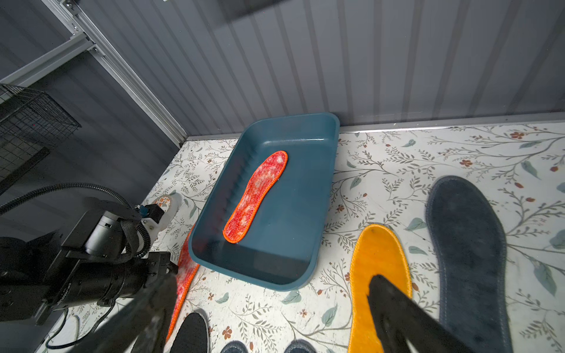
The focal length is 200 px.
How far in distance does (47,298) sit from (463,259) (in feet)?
1.672

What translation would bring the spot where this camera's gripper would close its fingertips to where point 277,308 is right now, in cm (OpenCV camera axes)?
(0.6, 15.3, 22.6)

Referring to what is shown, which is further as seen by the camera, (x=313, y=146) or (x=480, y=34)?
(x=313, y=146)

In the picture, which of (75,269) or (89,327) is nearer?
(75,269)

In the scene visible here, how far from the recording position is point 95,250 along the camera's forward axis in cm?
24.3

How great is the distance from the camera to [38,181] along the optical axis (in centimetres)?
49.6

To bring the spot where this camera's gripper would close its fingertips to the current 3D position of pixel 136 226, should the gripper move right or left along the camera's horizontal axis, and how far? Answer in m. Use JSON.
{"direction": "left", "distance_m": 0.197}

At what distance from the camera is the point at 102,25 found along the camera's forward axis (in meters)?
0.544

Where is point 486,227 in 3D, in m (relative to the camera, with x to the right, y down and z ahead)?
(0.300, 0.072, 0.279)

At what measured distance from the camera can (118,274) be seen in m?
0.280

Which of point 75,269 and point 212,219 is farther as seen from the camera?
point 212,219

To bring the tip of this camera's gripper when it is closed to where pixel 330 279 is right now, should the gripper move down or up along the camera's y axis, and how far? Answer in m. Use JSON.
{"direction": "down", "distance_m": 0.108}

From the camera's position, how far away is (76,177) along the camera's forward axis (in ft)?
1.822

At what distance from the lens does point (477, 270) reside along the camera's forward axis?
0.842 ft

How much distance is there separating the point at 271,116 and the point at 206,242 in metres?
0.358

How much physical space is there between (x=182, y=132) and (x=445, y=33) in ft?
2.643

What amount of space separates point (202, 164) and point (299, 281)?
48.4 cm

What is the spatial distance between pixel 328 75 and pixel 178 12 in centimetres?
36.2

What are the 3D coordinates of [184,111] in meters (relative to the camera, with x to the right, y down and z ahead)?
(-0.319, -0.204, 0.709)

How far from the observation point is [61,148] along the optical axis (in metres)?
0.530

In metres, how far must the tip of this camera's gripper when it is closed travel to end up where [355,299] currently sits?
0.255

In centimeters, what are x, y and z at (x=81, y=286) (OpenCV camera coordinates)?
(-23.1, 12.7, 23.7)

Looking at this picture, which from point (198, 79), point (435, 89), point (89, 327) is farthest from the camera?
point (198, 79)

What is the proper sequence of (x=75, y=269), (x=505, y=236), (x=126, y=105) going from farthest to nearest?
(x=126, y=105), (x=505, y=236), (x=75, y=269)

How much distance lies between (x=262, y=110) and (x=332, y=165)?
0.978ft

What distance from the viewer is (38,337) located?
497mm

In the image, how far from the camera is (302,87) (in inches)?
18.51
